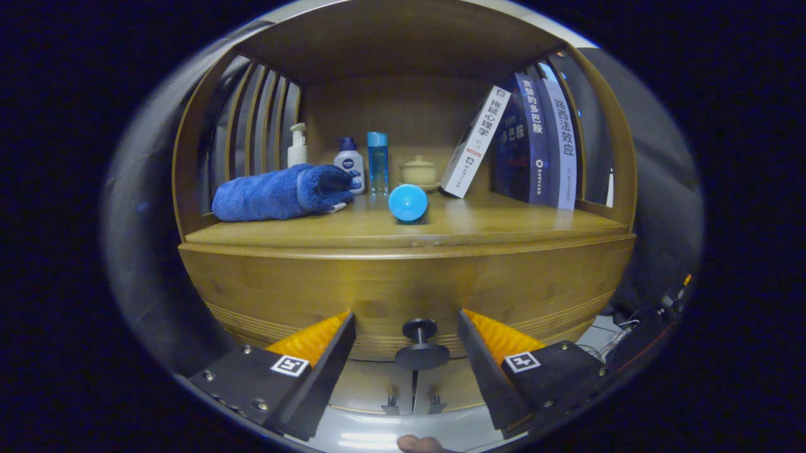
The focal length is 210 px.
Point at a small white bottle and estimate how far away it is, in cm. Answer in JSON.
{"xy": [350, 163], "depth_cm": 37.6}
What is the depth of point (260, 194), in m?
0.171
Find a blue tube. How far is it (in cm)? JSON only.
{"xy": [378, 162], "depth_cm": 36.6}
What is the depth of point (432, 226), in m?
0.156
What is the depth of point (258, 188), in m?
0.172
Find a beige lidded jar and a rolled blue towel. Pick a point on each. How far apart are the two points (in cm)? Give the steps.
Beige lidded jar: pixel (419, 171), depth ≈ 35.5 cm
Rolled blue towel: pixel (277, 194), depth ≈ 17.3 cm
Gap across the image ≈ 17.3 cm
Depth gap = 35.5 - 17.3 = 18.2 cm
Distance = sqrt(gap across the image^2 + depth gap^2) = sqrt(17.3^2 + 18.2^2) = 25.1 cm
